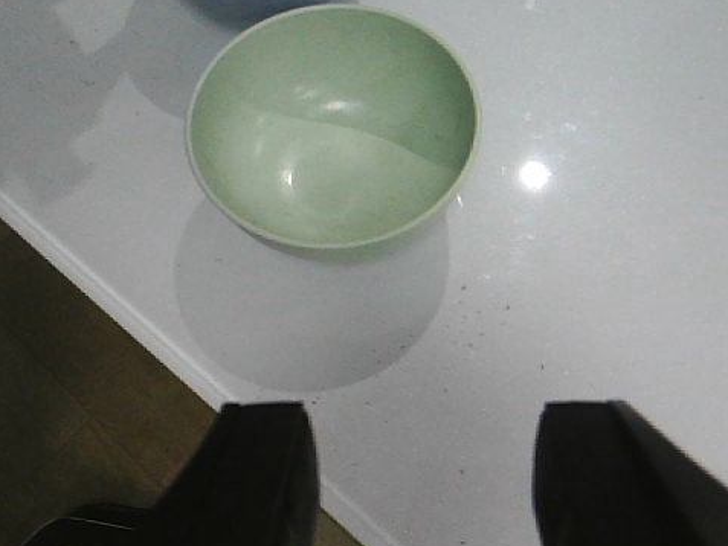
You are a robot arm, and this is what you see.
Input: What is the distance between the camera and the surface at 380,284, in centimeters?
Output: 37.2
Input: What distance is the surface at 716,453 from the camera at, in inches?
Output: 13.0
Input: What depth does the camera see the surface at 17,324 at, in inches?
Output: 50.9
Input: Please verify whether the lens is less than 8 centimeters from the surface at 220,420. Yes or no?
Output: no
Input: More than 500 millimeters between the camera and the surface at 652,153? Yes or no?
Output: no
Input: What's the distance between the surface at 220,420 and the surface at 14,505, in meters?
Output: 1.228
